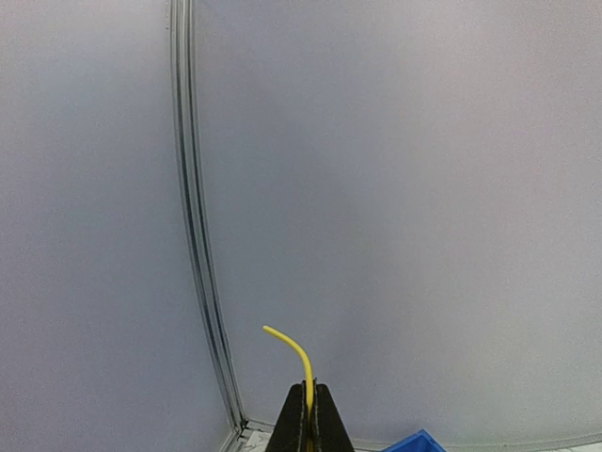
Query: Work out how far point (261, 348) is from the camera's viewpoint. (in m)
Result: 0.601 m
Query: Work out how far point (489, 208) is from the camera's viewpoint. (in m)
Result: 0.407 m
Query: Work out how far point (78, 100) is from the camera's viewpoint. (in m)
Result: 0.302 m
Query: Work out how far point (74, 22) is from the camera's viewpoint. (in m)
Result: 0.265 m
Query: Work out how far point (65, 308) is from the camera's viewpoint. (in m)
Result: 0.299 m
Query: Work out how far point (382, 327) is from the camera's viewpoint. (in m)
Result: 0.509 m
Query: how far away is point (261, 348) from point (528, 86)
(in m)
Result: 0.648 m
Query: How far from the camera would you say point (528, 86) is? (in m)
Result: 0.339 m
